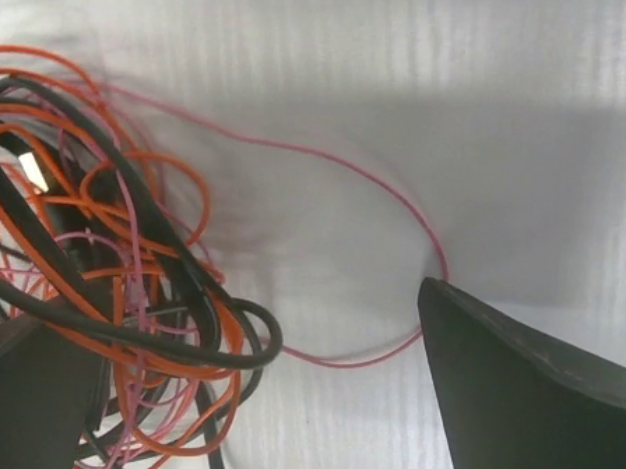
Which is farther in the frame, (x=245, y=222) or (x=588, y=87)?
(x=245, y=222)

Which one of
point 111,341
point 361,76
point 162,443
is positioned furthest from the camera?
point 162,443

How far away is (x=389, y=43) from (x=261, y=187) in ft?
0.174

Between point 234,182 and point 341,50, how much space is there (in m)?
0.049

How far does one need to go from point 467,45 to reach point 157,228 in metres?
0.090

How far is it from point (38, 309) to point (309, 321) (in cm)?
8.4

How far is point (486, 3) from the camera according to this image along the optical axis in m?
0.127

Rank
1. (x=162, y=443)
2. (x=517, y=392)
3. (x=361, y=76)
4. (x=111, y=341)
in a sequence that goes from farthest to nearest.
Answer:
(x=162, y=443)
(x=361, y=76)
(x=111, y=341)
(x=517, y=392)

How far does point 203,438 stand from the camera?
20.3 centimetres

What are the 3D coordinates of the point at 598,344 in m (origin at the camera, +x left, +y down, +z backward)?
(-0.073, 0.028, -0.146)

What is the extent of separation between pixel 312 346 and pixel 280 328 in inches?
0.50

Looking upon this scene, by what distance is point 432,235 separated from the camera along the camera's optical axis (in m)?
0.149

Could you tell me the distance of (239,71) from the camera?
0.492 feet

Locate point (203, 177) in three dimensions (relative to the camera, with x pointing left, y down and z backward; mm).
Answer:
(34, -17, -165)

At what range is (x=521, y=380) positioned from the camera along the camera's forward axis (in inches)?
3.72

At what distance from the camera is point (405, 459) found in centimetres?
17.7

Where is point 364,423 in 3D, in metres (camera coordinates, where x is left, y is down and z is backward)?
(-0.016, 0.061, -0.178)

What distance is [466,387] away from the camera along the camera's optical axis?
12.0 centimetres

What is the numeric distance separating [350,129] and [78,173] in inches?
3.12

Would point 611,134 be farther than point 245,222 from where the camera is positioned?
No

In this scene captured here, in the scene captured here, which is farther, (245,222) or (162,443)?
(162,443)

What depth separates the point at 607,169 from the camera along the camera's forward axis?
0.131m

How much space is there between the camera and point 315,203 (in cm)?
15.6
